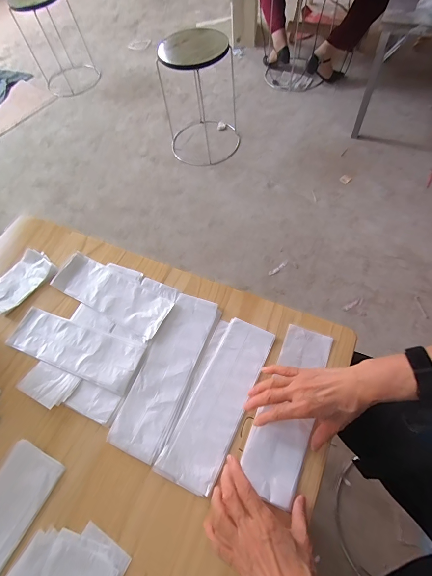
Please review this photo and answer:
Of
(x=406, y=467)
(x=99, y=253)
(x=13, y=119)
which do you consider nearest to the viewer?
(x=406, y=467)

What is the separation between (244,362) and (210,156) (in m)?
1.095

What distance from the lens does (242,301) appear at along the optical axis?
541mm

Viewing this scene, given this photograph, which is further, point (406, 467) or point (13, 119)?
point (13, 119)

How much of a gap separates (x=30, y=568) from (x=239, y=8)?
6.855ft

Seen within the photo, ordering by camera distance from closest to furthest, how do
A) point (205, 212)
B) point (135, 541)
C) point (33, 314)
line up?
point (135, 541), point (33, 314), point (205, 212)

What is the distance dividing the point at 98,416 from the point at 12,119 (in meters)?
1.763

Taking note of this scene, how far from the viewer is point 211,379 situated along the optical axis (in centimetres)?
47.5

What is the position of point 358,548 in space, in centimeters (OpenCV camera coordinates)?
(34.2, 62.6, 72.8)

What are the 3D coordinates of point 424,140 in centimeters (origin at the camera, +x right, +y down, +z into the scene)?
(89.7, -63.6, 130.2)

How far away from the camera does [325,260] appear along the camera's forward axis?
3.588 ft

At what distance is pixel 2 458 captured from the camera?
17.37 inches

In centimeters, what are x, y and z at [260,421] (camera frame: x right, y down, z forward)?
(6.0, 18.0, 40.9)

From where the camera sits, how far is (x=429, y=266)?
1.045m

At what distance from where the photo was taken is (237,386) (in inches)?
18.45

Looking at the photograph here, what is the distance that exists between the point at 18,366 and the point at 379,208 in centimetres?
125.6

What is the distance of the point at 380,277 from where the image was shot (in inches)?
39.66

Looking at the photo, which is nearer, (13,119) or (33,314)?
(33,314)

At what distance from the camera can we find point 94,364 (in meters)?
0.498

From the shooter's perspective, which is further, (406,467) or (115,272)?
(115,272)

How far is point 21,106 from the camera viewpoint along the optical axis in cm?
159.4

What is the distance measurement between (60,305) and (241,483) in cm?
42.5

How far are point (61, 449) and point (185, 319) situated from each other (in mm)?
266
